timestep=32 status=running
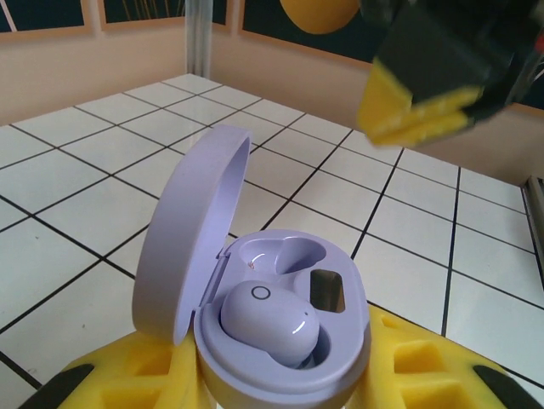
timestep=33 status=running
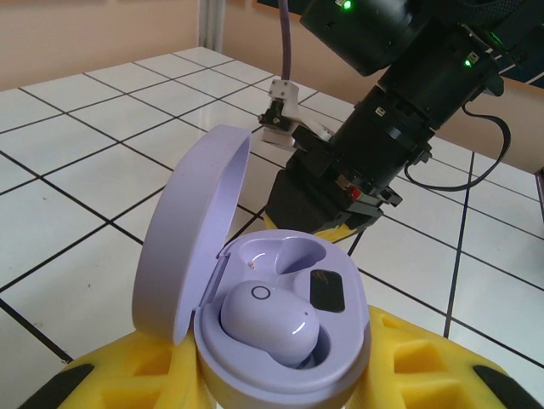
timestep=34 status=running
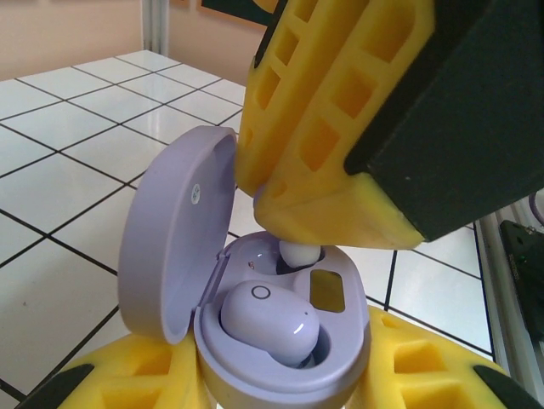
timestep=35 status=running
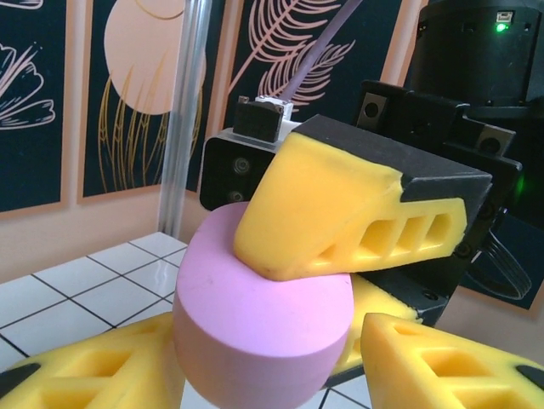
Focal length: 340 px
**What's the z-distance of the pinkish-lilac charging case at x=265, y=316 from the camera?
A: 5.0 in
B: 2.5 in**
B

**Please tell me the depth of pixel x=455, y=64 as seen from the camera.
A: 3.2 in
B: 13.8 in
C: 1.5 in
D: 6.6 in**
D

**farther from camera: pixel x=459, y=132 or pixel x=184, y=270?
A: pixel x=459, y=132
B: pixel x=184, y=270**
A

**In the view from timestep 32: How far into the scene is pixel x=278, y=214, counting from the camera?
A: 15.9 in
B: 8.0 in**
A

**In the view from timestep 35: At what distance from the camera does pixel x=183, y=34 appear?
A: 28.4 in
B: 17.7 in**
A

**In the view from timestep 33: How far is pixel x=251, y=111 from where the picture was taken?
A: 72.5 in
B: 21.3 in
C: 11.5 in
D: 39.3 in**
B

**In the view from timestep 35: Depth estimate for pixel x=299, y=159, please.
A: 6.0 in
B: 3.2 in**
B

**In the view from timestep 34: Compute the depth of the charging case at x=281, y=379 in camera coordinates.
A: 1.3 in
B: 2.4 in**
B

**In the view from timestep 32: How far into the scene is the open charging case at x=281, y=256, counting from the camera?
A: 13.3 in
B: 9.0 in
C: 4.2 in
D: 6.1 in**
C

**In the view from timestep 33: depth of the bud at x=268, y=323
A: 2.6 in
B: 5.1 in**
A

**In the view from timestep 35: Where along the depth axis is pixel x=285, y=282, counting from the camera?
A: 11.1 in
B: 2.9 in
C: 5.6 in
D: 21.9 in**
B

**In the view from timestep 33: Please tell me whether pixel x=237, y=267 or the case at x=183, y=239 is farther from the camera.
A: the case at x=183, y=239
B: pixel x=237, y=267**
B

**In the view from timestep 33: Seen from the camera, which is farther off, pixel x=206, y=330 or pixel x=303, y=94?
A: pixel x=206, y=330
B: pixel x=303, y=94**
B

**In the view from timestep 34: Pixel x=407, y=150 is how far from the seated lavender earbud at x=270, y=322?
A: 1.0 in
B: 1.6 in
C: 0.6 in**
B

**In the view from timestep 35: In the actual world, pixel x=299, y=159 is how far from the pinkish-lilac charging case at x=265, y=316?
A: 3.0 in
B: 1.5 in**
B

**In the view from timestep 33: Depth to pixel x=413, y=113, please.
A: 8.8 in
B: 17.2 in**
A

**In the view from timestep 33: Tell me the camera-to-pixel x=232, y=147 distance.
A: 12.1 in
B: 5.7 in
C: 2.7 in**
C

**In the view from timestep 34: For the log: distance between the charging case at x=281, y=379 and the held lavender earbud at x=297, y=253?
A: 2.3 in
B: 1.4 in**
B

